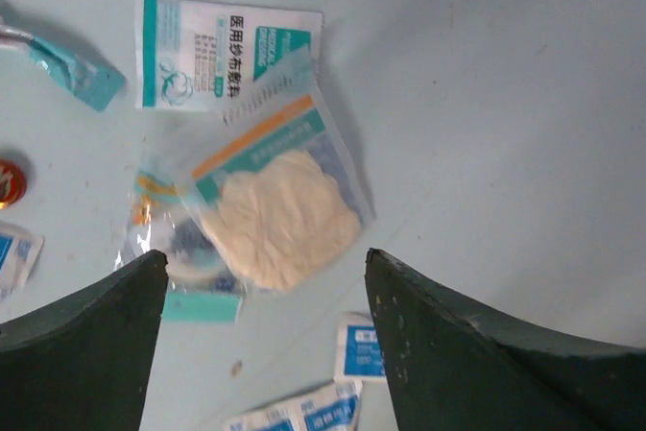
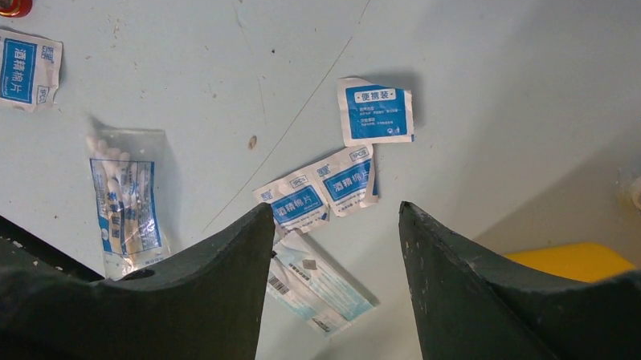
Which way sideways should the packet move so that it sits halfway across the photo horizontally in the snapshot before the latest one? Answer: Right
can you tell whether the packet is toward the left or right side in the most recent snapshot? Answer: Left
